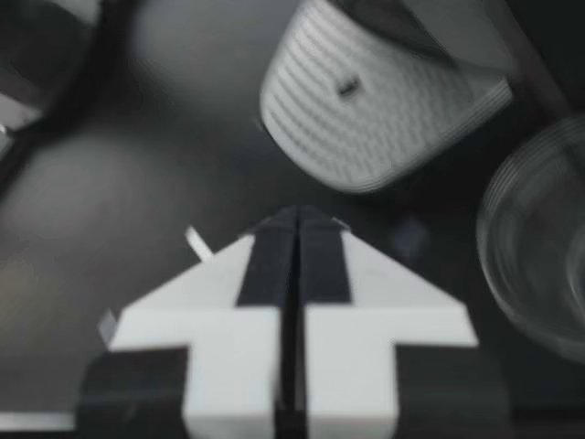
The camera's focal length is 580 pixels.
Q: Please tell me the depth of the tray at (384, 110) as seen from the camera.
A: 332 millimeters
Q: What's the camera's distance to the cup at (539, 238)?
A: 257 millimeters
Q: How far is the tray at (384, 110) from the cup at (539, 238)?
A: 119 millimeters
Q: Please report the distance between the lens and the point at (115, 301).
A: 476 millimeters
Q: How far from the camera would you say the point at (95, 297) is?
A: 495 millimeters
